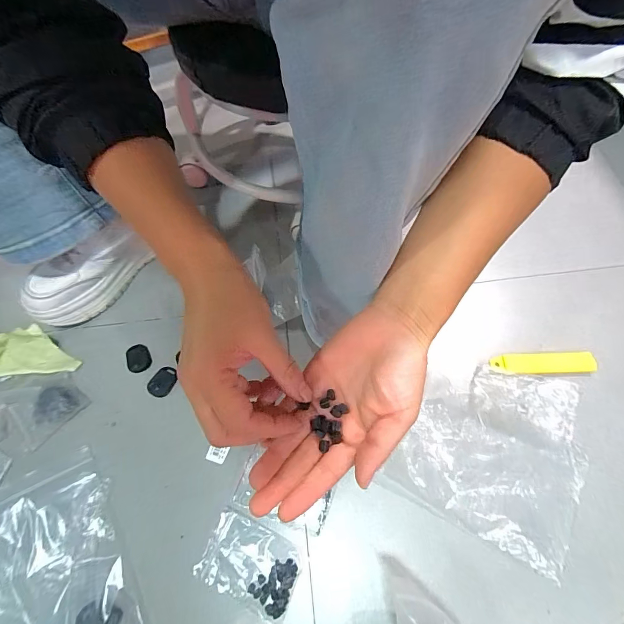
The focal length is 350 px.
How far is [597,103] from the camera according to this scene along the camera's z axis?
0.634 feet

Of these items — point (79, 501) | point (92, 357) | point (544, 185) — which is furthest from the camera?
point (92, 357)

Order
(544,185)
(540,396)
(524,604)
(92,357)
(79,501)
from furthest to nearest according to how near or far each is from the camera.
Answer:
(92,357) > (540,396) > (79,501) > (524,604) > (544,185)

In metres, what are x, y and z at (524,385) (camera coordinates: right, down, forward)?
(0.267, 0.093, 0.429)

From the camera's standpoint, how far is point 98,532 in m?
0.37

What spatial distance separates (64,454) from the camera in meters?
0.40

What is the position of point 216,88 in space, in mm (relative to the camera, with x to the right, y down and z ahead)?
(-107, -250, 399)

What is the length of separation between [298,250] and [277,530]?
0.30 metres

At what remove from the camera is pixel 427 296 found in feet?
0.76

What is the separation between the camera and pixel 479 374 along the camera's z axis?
0.43m

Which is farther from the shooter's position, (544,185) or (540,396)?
(540,396)

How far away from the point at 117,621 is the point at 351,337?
0.36 meters

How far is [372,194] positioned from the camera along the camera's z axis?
187 mm

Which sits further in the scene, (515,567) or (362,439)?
(515,567)

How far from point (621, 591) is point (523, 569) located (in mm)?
94

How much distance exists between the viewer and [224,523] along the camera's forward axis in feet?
1.23

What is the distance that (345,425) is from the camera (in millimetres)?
232

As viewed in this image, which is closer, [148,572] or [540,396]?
[148,572]

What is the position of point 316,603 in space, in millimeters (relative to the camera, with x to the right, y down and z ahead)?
(5, 291, 343)

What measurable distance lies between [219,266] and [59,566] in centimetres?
36.5

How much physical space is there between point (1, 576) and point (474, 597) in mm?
463

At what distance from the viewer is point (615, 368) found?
0.44m

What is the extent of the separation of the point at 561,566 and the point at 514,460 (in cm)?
10.5
